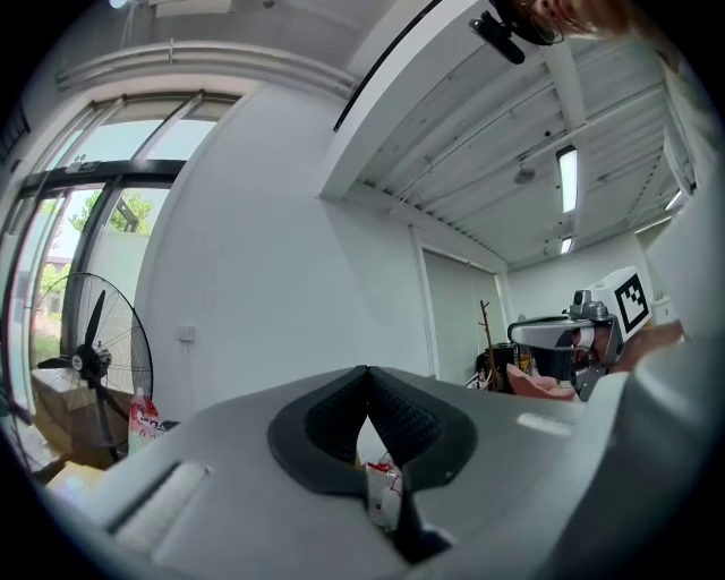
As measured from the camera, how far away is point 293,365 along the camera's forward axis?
88.5 centimetres

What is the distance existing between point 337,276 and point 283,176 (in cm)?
92.8

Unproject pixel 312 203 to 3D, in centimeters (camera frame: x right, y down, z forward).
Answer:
(-44.2, -64.8, 122.6)

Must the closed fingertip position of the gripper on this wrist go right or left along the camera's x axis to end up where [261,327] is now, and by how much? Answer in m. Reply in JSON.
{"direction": "left", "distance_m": 0.603}

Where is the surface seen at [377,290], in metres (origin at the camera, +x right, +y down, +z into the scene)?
(0.073, 0.036, 1.374)

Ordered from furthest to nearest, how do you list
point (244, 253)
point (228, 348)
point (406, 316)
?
point (406, 316)
point (244, 253)
point (228, 348)

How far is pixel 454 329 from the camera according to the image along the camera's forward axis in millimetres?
2214

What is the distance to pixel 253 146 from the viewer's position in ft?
3.402

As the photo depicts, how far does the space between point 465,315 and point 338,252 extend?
2.242 meters

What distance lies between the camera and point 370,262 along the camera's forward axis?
141.1 centimetres

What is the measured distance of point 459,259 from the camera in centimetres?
270.5

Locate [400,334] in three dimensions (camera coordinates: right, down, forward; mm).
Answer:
(266, 410, 1398)

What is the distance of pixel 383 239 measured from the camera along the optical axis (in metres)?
1.566

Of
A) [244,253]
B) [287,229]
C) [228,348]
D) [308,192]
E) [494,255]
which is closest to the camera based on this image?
[228,348]

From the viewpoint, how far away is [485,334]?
285.3 centimetres

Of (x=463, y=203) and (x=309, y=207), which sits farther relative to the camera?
(x=463, y=203)

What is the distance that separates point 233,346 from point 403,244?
64.90 inches

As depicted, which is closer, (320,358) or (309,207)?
(320,358)

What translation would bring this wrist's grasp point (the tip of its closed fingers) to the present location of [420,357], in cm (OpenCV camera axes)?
(47.2, 60.7, 137.0)

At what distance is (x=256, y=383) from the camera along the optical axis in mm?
746

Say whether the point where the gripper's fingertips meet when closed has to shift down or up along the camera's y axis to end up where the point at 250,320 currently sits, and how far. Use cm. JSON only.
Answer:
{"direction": "down", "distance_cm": 13.3}

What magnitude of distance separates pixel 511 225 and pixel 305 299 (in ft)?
10.737

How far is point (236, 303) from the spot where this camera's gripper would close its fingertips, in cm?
100.5

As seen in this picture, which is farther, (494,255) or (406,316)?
(494,255)

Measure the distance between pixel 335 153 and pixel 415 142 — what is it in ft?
2.114

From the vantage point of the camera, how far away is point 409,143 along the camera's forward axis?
1.128m

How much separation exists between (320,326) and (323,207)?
0.914m
